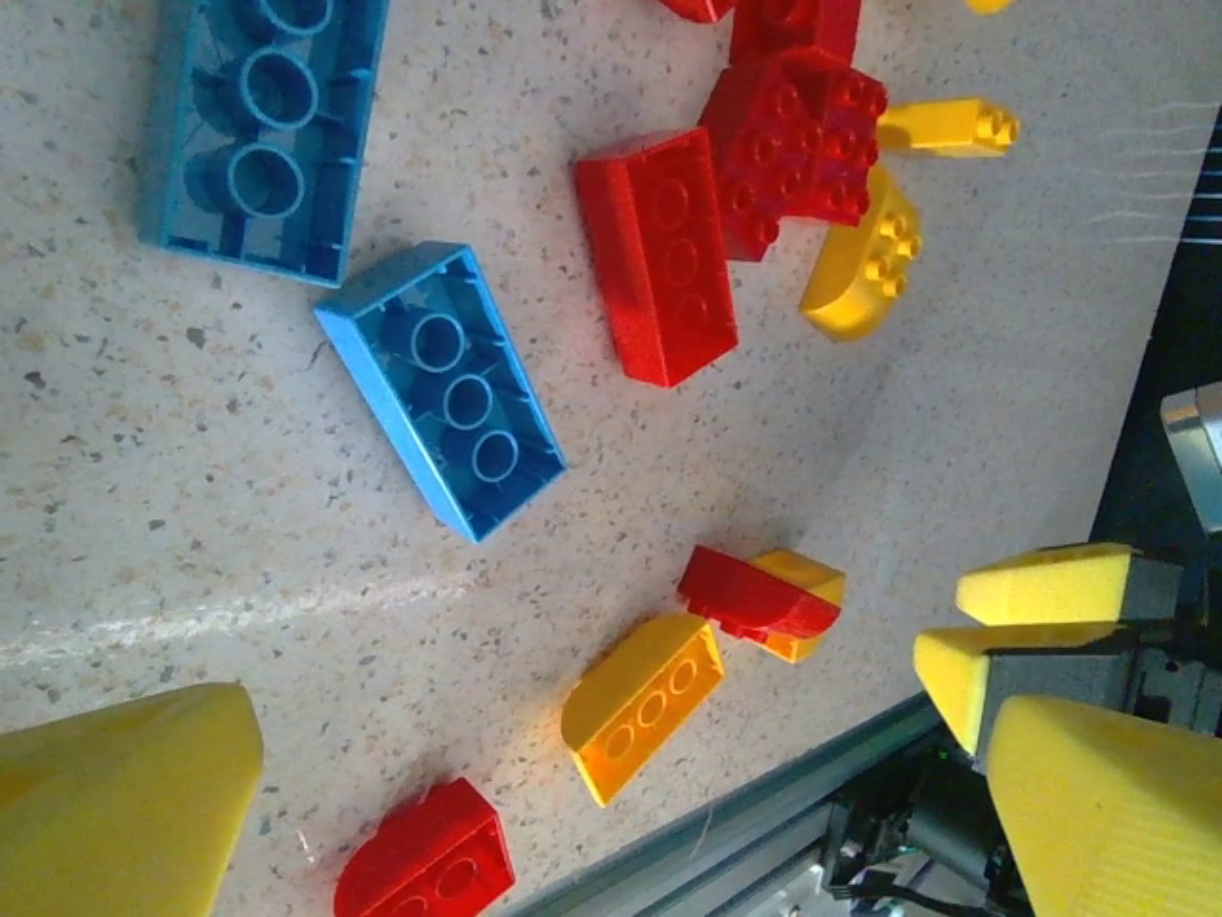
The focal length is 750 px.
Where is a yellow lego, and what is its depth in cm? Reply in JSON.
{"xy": [638, 696], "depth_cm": 24.4}
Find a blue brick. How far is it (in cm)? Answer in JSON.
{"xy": [413, 325], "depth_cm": 15.7}
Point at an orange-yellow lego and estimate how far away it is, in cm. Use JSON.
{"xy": [957, 128], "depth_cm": 26.2}
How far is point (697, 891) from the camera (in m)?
0.350
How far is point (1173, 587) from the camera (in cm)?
26.1
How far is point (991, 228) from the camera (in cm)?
37.5
